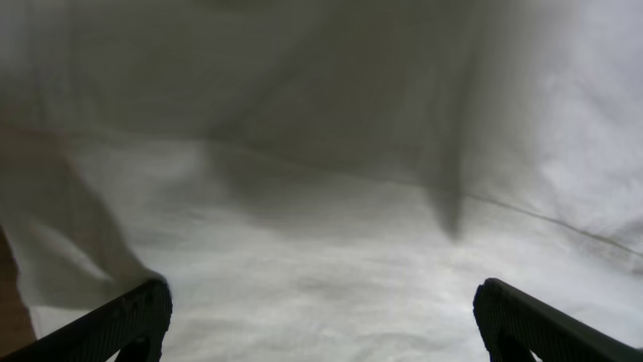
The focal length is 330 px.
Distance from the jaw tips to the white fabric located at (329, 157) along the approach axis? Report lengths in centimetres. 1.5 cm
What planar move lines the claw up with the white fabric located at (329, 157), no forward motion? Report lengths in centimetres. 0.2 cm to the right, 3.8 cm up
